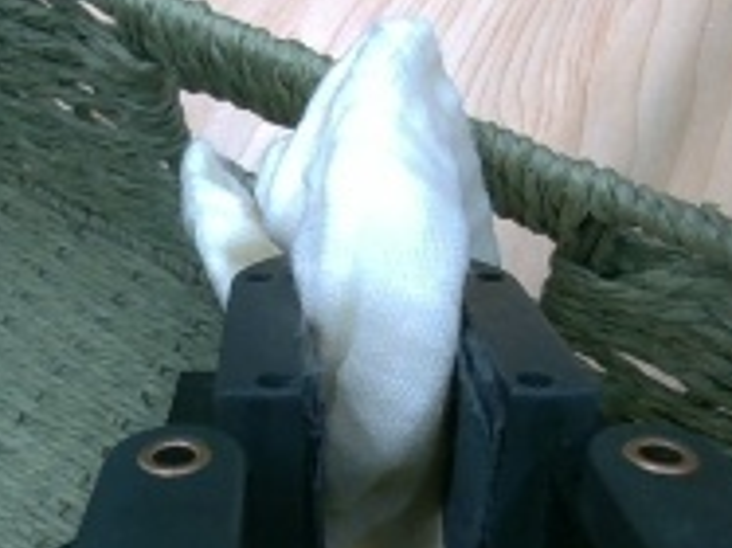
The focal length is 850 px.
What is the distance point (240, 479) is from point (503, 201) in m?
0.074

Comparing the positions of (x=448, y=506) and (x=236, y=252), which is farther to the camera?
(x=236, y=252)

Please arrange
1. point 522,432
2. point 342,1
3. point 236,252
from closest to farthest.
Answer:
point 522,432 → point 236,252 → point 342,1

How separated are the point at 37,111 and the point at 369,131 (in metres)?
0.134

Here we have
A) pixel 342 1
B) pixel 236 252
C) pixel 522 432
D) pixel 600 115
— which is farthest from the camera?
pixel 342 1

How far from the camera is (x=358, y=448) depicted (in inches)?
3.71

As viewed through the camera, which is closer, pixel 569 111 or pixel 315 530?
pixel 315 530

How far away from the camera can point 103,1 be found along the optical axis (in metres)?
0.147

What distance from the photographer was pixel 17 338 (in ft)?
0.795

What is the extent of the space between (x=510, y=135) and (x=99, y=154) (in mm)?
126

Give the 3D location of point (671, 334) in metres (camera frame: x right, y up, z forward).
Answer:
(0.049, -0.010, 0.140)

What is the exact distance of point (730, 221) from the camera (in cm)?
12.0

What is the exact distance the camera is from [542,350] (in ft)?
0.288

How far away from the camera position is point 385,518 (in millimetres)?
97

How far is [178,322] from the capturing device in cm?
24.4

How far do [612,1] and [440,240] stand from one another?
23.5 cm

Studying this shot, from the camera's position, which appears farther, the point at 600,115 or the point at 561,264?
the point at 600,115

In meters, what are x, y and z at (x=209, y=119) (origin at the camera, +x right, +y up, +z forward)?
(-0.053, 0.051, 0.286)

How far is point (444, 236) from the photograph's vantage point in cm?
10.0

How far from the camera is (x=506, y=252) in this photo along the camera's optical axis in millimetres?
255

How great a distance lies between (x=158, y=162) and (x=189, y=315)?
0.062 meters

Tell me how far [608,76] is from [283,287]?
0.217m

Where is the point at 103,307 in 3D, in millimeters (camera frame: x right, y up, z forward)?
(-78, -10, 247)
